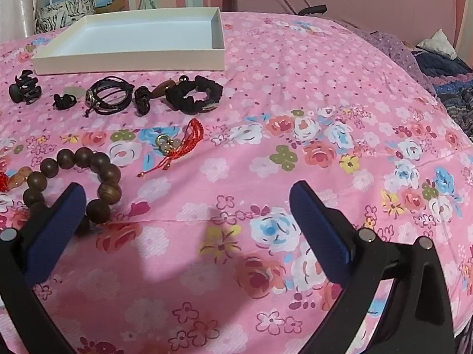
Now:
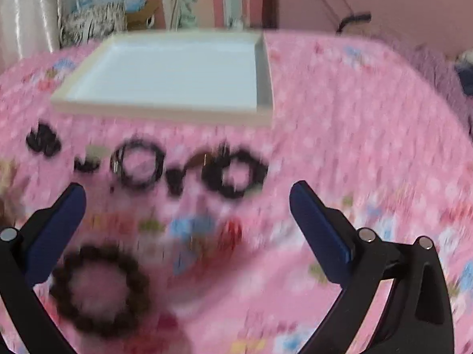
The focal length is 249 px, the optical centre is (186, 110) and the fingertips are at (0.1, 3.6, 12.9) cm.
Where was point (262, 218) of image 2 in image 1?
[220, 125]
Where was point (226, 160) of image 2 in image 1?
[186, 86]
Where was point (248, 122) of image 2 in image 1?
[205, 65]
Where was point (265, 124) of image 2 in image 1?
[219, 68]
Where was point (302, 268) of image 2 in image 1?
[263, 156]
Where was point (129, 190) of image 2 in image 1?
[102, 113]
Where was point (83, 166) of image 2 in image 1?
[61, 103]
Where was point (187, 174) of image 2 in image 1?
[153, 99]
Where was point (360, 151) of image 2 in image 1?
[306, 83]
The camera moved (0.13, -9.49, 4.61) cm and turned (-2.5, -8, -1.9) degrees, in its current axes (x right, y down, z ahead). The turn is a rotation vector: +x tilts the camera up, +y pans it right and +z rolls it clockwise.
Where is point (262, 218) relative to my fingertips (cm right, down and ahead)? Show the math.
In image 1: (220, 125)
Lens distortion: too large to triangulate
Depth ≈ 20.6 cm
Right of the camera ≈ 7.0 cm
Down from the camera ≈ 10.1 cm
From the fingertips = (right, down, depth) - fingertips = (7.0, 10.1, 20.6) - (0.1, 3.6, 12.9) = (6.9, 6.5, 7.7) cm
Would closing now pinch that exact spot? no
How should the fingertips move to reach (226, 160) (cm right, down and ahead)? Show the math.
In image 1: (186, 86)
Lens distortion: small
Without the rotation = (186, 86) rotated by (2.5, 8, 1.9) degrees = (222, 75)
Parallax in y = 75 - 160 = -85 px
Pixels from centre = 75 - 110 = -35 px
Depth = (focal length · move down - pixels from centre · move ahead) / parallax = (249 · (-9.49) - (-35) · 4.61) / (-85) = (-2363.01 - (-161.35)) / (-85) = -2201.66 / (-85) = 25.9 cm
Right of the camera ≈ 4.3 cm
Down from the camera ≈ 5.4 cm
From the fingertips = (right, down, depth) - fingertips = (4.3, 5.4, 25.9) - (0.1, 3.6, 12.9) = (4.2, 1.8, 13.0) cm
Would closing now pinch that exact spot? no
